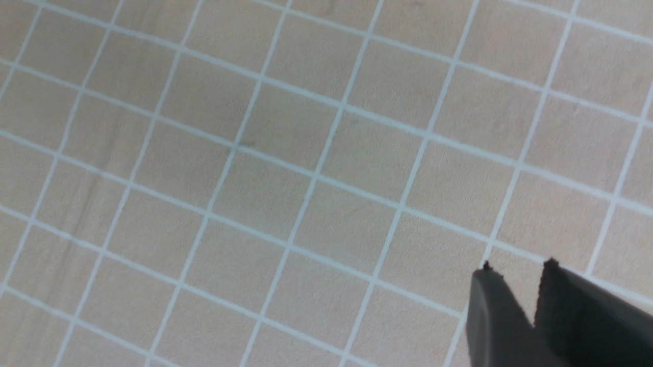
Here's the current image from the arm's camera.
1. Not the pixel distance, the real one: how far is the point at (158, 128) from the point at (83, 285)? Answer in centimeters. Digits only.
9.8
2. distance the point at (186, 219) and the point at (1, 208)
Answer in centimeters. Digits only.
11.5
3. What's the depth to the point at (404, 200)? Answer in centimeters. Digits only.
24.1
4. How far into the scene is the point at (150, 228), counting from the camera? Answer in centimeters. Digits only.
25.9
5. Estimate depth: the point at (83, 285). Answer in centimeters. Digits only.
26.1
